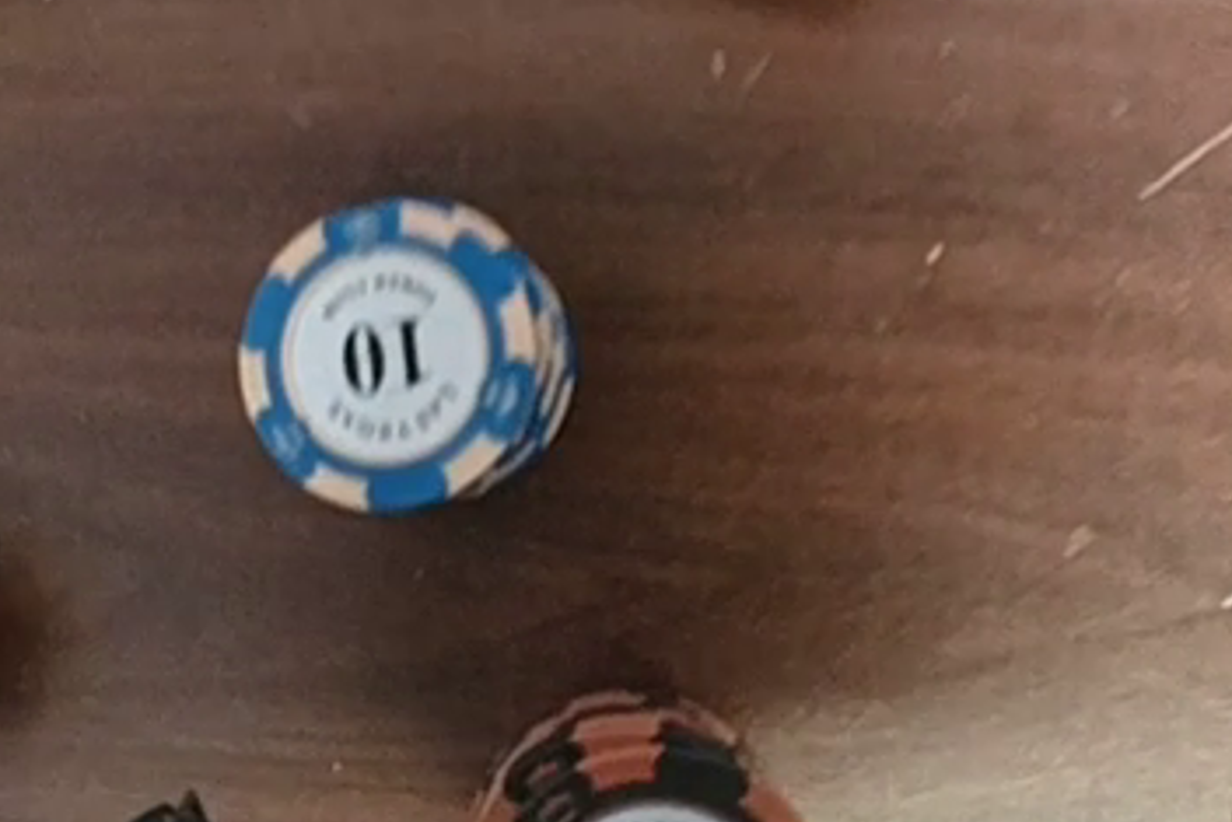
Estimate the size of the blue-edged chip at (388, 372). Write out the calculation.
Real size ≈ 4.0 cm
Edges: (388, 201), (388, 512)
Apparent size = 512 − 201 = 311 px
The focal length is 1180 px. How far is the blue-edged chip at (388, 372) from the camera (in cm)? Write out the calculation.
Distance = focal length × real size / apparent size = 1180 × 4.0 / 311 = 15.2 cm
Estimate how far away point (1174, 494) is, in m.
0.173
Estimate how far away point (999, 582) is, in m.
0.171
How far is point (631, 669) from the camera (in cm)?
16.8
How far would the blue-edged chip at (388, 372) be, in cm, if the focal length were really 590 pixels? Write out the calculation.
Distance = focal length × real size / apparent size = 590 × 4.0 / 311 = 7.6 cm
